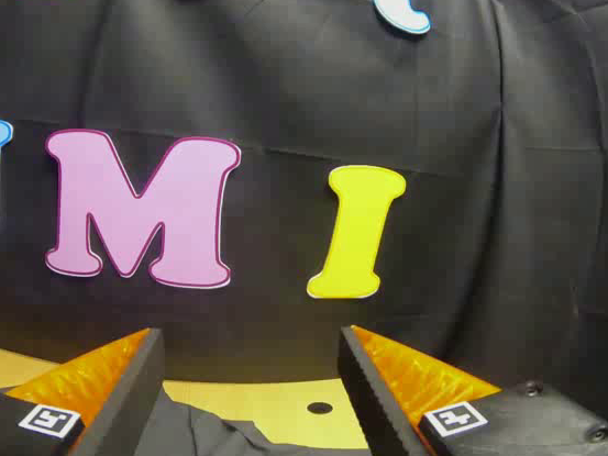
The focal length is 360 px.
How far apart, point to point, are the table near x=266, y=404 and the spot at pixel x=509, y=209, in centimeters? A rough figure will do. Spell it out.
Seventy-three centimetres.
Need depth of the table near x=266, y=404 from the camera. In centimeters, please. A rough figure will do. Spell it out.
Sixty-eight centimetres.
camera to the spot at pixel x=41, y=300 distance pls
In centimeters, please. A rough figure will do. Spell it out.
Fifty-six centimetres.
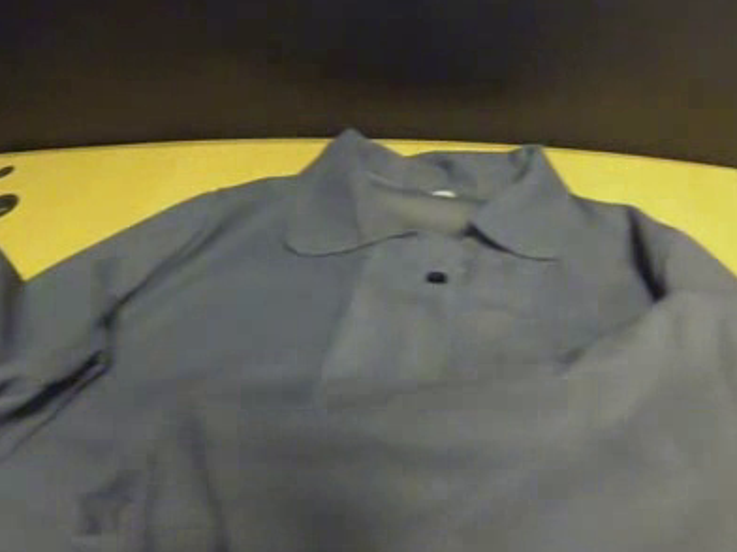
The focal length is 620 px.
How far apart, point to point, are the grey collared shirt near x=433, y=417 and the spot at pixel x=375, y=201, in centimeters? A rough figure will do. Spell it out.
Twenty-three centimetres.
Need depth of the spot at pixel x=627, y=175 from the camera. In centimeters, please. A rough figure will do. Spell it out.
Fifty-one centimetres.
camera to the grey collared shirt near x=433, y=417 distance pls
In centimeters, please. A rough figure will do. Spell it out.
Twenty-nine centimetres.
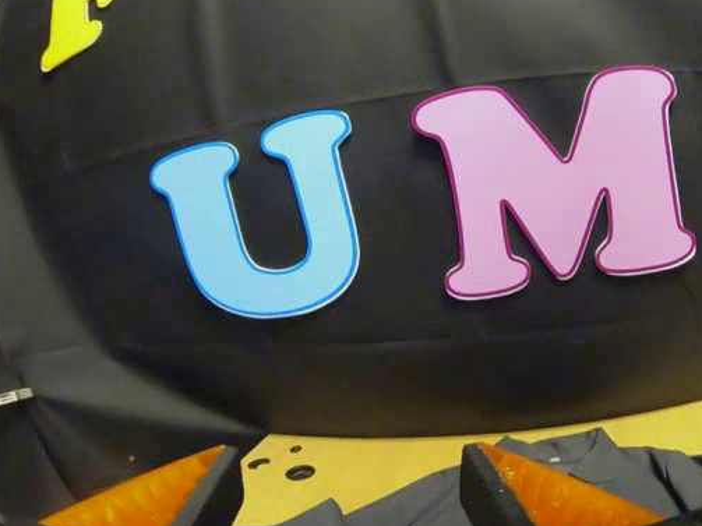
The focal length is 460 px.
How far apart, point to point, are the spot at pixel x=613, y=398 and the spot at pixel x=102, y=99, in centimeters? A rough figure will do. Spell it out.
One hundred two centimetres.
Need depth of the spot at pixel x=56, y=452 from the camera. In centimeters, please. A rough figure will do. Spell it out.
Seventy-five centimetres.
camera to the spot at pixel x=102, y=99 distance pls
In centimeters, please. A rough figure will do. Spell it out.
Sixty-four centimetres.
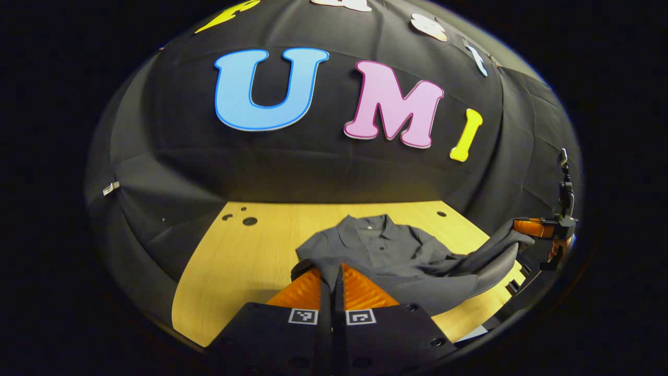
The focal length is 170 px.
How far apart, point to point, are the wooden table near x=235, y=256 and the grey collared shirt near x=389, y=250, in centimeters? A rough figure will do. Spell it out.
Forty-three centimetres.
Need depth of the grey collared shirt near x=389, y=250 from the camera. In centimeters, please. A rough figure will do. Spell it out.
Forty-four centimetres.
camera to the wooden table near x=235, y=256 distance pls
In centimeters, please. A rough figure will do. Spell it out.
Thirty-five centimetres.
